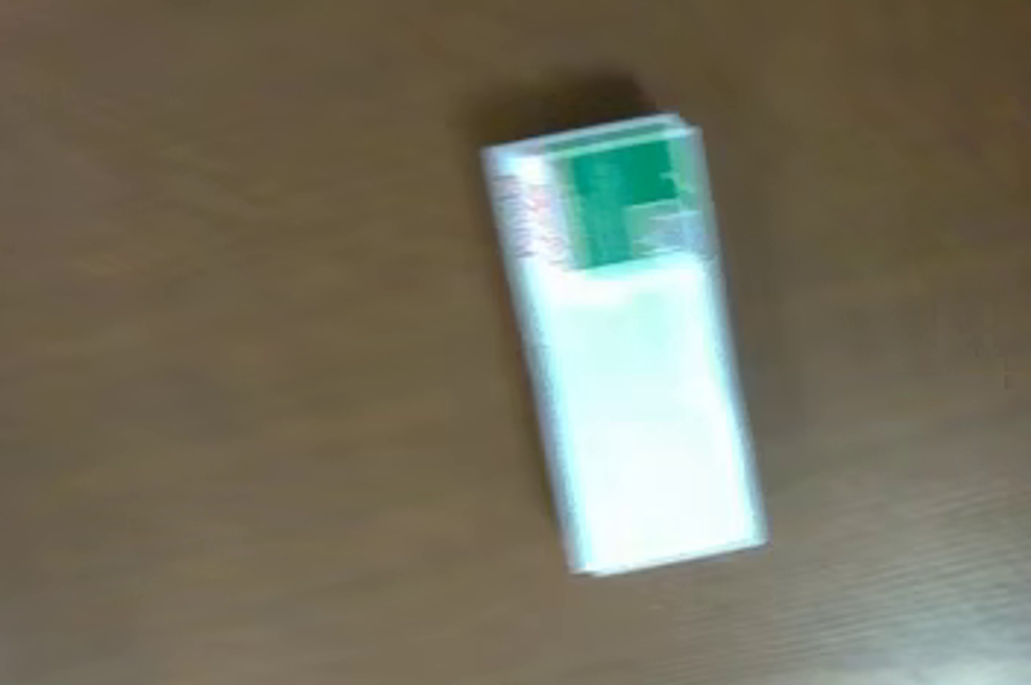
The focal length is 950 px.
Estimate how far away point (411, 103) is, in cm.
27.4
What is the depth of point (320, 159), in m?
0.28
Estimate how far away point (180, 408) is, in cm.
28.4
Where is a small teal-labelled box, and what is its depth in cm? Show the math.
Position in the image: (596, 188)
Edge pixels: (588, 131), (671, 559)
Size in pixels = sqrt((671 - 588)^2 + (559 - 131)^2) = 436 px
True size: about 12.2 cm
Distance = focal length * true size / size in pixels = 950 * 12.2 / 436 = 26.6 cm
